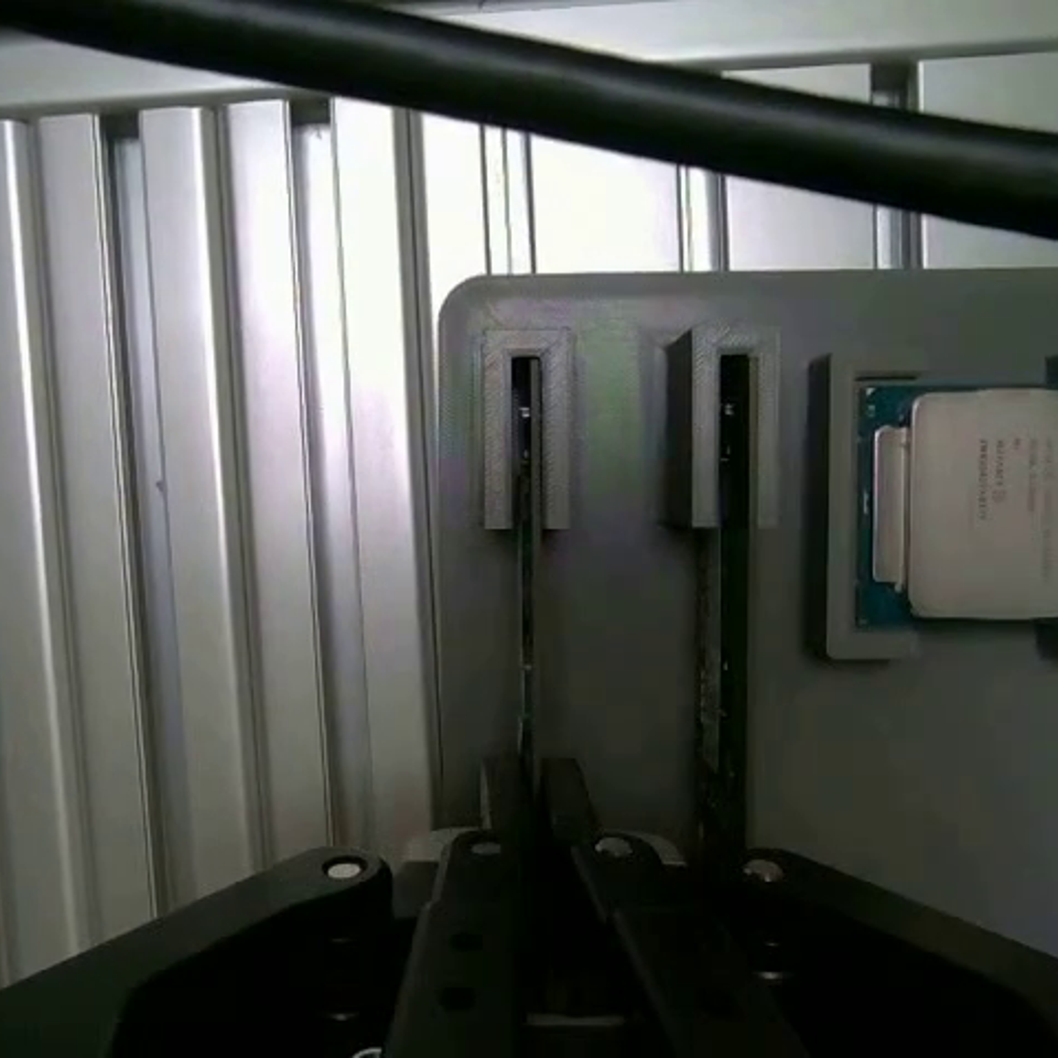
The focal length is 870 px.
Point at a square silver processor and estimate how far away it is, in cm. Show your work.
Position in the image: (1010, 508)
Edges: (1015, 389), (1015, 618)
Span in pixels = 618 − 389 = 229 px
Real span ≈ 4.3 cm
Distance = focal length × real span ÷ span in pixels = 870 × 4.3 ÷ 229 = 16.3 cm
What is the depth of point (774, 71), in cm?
17.6
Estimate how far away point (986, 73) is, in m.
0.174
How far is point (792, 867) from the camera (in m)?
0.105
